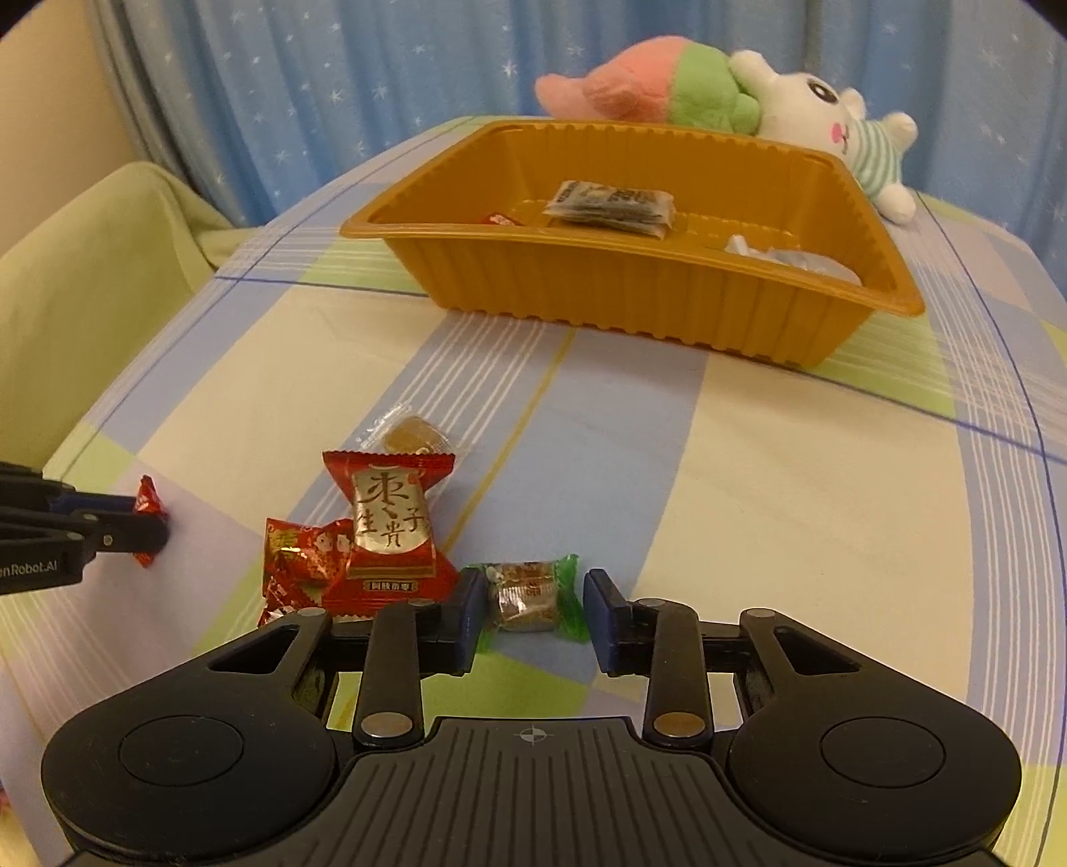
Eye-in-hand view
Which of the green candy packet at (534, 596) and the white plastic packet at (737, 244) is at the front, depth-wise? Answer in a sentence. The green candy packet is in front.
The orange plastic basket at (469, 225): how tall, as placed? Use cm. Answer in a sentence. I'd say 7.0 centimetres.
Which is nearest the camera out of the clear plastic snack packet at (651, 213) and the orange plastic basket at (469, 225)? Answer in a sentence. It looks like the orange plastic basket is nearer.
